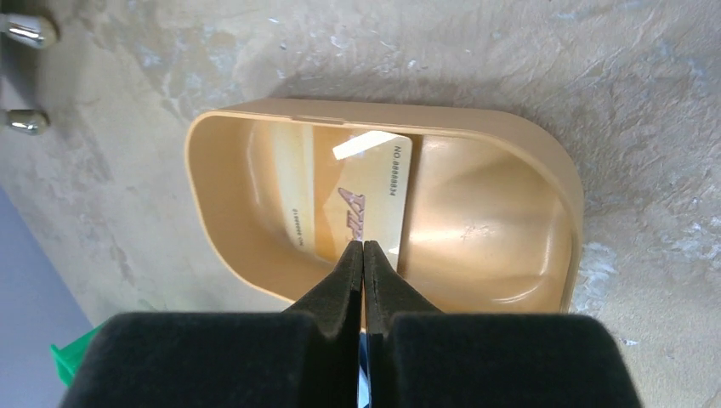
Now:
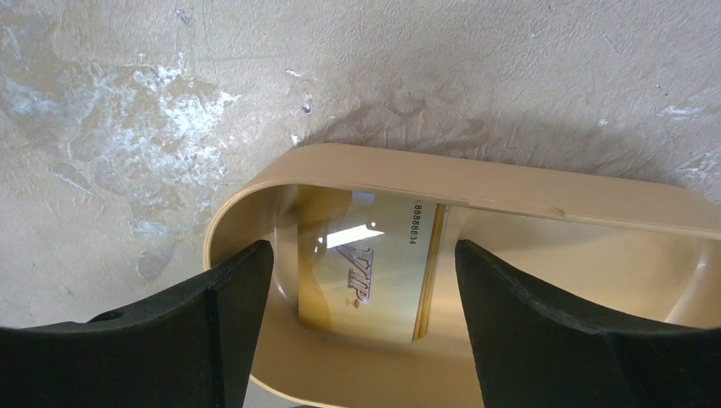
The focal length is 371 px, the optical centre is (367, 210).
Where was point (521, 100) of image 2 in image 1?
[424, 22]
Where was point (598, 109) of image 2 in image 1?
[490, 22]
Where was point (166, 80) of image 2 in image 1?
[208, 35]
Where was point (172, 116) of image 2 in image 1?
[213, 61]
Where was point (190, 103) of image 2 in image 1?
[221, 50]
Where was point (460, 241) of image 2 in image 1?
moved
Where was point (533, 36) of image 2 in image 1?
out of view
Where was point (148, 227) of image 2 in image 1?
hidden
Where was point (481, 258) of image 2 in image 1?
on the gripper
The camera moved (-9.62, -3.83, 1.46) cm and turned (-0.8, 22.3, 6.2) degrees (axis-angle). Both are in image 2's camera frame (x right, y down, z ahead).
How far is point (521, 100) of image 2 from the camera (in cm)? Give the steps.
Match in image 1: (424, 22)
Lens distortion: small
Without the rotation = (424, 22) rotated by (0.8, -22.3, -6.2) degrees = (256, 13)
Shift in x = 256 - 521 = -265 px
Pixels from centre = 256 - 367 = -111 px
Depth = (focal length * move right - pixels from centre * move ahead) / shift = (371 * (-9.62) - (-111) * 1.46) / (-265) = (-3569.02 - (-162.06)) / (-265) = -3406.96 / (-265) = 12.9 cm
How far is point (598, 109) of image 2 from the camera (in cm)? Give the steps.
Match in image 1: (490, 22)
Lens distortion: small
Without the rotation = (490, 22) rotated by (0.8, -22.3, -6.2) degrees = (322, 19)
Shift in x = 322 - 598 = -276 px
Pixels from centre = 322 - 367 = -45 px
Depth = (focal length * move right - pixels from centre * move ahead) / shift = (371 * (-9.62) - (-45) * 1.46) / (-276) = (-3569.02 - (-65.7)) / (-276) = -3503.32 / (-276) = 12.7 cm
